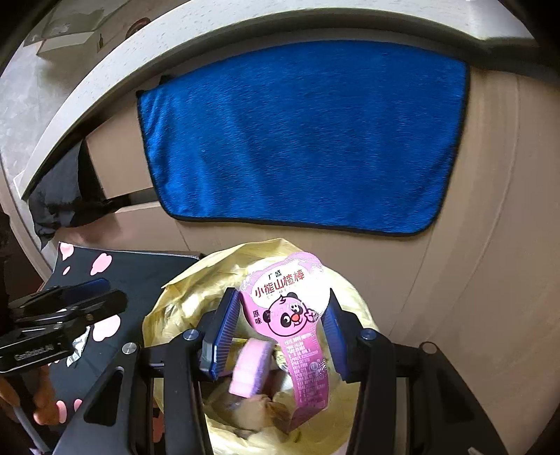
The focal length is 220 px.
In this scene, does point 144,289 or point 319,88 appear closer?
point 319,88

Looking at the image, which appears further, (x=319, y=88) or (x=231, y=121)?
(x=231, y=121)

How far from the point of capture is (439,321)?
0.844 feet

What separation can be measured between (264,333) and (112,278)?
14.68 inches

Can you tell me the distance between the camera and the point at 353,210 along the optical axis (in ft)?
0.749

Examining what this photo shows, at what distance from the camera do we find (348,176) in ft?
0.672

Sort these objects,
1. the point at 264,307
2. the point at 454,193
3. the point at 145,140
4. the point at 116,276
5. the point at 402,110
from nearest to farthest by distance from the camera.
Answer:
the point at 264,307
the point at 402,110
the point at 454,193
the point at 145,140
the point at 116,276

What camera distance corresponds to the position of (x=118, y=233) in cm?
34.8

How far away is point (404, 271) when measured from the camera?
10.86 inches

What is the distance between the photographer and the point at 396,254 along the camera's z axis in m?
0.260

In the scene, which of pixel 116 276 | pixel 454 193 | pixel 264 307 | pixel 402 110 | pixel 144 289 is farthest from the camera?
pixel 116 276

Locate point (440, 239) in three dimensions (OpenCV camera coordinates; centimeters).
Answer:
(21.9, 0.4, 23.0)

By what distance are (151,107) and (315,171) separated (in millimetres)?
205

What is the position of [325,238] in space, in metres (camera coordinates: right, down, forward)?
(0.059, 0.002, 0.267)

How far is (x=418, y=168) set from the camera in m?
0.180

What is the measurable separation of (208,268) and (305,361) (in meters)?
0.179

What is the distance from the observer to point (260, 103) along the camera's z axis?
17.5 centimetres

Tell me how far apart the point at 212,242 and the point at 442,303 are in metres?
0.372

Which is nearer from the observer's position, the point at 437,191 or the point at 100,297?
the point at 100,297

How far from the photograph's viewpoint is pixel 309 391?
8.4 centimetres

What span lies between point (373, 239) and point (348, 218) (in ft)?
0.164

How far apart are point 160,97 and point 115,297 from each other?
8.28 inches

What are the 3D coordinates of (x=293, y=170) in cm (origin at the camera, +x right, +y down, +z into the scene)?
(1.5, -6.9, 21.4)
